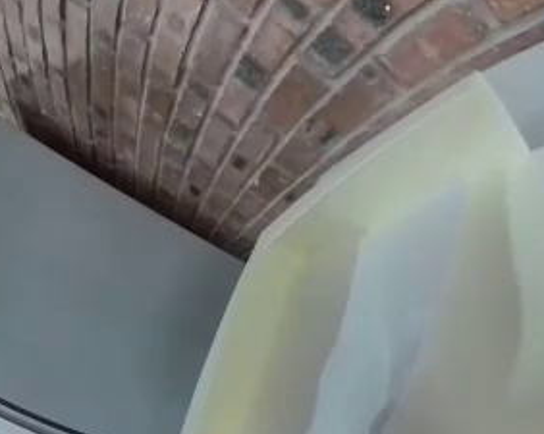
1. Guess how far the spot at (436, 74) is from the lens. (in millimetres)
274 mm.
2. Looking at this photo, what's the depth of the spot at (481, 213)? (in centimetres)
13.0 cm.
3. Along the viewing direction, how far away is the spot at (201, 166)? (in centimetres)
61.9 cm.
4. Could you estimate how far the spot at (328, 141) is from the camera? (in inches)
16.7 in.
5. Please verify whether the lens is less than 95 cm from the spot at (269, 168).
Yes.
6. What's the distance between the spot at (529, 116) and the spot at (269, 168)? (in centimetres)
42.1 cm.
